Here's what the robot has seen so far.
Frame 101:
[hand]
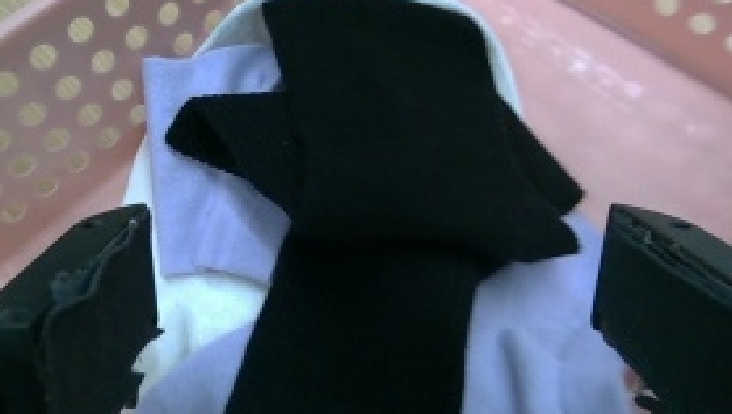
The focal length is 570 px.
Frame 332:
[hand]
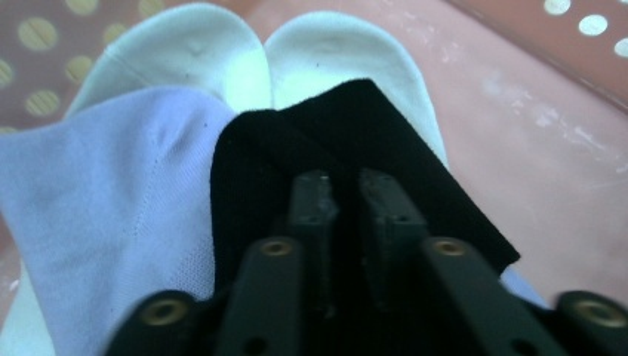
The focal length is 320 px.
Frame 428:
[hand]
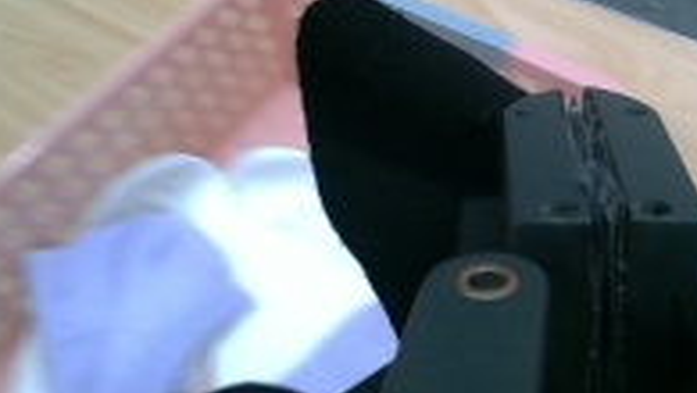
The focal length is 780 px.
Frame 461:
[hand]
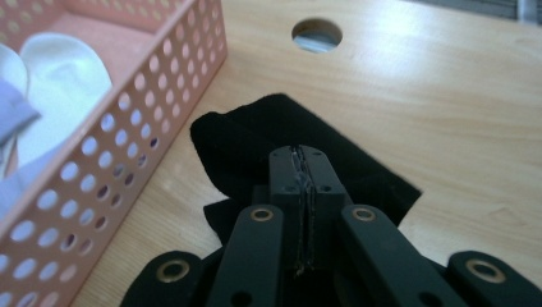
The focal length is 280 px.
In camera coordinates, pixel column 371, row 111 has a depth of 9.0 inches.
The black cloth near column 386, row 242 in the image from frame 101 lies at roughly 7.2 inches from the camera.
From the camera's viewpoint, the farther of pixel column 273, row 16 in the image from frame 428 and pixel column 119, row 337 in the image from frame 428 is pixel column 273, row 16 in the image from frame 428.
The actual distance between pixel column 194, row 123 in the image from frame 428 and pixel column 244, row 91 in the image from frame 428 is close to 1.4 inches.
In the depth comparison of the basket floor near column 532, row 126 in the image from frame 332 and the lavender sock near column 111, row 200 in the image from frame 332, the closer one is the lavender sock.
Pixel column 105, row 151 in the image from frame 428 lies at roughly 14.7 inches from the camera.
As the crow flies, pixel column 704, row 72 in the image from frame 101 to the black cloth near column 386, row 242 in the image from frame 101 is 6.1 inches.
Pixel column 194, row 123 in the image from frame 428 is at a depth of 16.1 inches.
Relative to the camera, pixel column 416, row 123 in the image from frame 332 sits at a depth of 5.0 inches.
